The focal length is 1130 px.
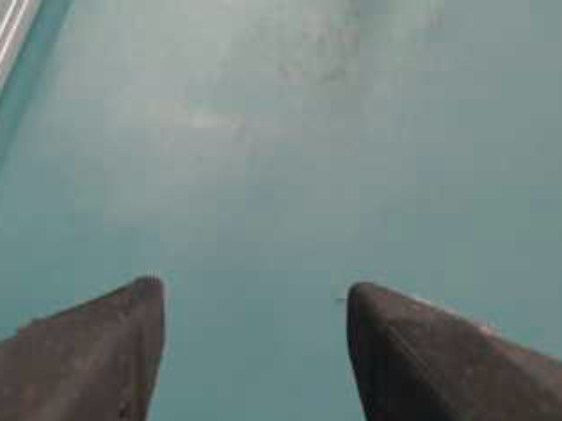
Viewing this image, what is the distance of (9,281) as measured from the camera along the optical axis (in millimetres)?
296

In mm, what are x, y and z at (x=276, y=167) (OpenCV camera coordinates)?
(-1, -12, 319)

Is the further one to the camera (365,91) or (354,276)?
(365,91)

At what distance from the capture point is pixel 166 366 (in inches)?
11.22

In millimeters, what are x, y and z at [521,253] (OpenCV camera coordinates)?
(65, 12, 309)

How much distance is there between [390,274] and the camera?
30.3 cm

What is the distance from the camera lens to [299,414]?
0.919ft

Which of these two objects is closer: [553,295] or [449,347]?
[449,347]

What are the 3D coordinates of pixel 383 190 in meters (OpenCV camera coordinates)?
(0.028, -0.005, 0.317)

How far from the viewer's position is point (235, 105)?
1.084ft

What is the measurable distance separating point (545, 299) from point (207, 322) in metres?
0.089

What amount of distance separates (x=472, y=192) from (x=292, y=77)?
63 mm

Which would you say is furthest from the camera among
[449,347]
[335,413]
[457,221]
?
[457,221]

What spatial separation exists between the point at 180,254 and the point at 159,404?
1.70 inches

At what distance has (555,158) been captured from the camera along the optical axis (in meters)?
0.326

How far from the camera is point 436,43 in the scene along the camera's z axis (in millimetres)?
347

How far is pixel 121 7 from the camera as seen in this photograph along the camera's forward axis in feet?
1.142

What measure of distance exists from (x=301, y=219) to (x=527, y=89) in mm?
82

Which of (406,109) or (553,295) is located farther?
(406,109)

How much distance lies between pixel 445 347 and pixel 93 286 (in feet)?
0.648

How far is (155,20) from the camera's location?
34.6 centimetres

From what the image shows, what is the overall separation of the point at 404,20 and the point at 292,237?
86 millimetres

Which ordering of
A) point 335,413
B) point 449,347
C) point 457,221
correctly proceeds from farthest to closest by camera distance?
point 457,221
point 335,413
point 449,347
